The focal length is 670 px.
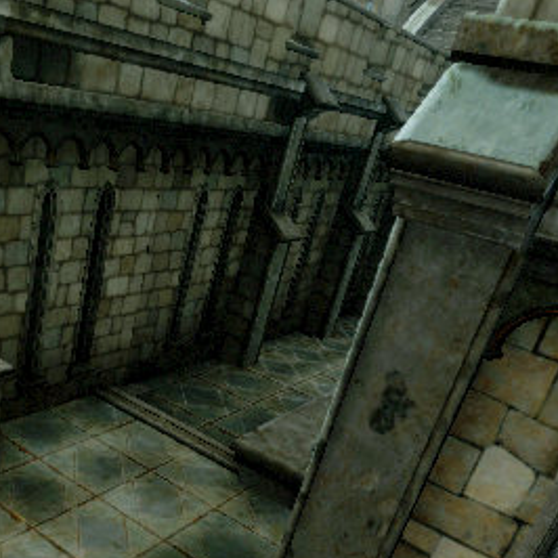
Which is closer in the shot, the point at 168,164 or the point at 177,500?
the point at 177,500

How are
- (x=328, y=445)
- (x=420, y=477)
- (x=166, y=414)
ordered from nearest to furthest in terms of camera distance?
1. (x=420, y=477)
2. (x=328, y=445)
3. (x=166, y=414)

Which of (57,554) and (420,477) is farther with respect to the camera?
(57,554)

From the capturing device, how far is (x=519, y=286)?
381 cm

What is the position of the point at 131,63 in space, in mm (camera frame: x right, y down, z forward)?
(-1707, -2315, 8017)

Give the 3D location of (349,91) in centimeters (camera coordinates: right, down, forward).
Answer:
(106, -310, 1331)

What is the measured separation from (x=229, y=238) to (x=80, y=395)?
385 cm

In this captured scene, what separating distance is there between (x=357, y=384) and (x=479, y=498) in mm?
957

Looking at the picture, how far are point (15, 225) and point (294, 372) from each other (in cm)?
689

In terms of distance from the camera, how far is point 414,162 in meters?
3.32

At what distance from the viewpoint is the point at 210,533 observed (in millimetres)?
7056

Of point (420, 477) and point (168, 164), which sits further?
point (168, 164)

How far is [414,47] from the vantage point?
15143 millimetres

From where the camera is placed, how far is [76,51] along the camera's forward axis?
7.25m

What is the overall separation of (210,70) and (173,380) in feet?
15.4

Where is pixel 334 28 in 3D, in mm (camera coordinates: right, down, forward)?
(702, -3735, 12067)

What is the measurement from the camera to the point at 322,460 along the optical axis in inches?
162

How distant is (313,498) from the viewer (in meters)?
4.16

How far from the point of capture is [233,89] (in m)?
10.1

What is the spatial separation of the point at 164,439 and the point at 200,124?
4.24 m

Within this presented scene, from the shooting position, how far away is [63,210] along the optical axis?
8107mm

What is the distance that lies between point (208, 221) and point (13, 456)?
507 cm

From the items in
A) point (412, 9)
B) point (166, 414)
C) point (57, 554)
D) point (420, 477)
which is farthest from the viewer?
point (412, 9)
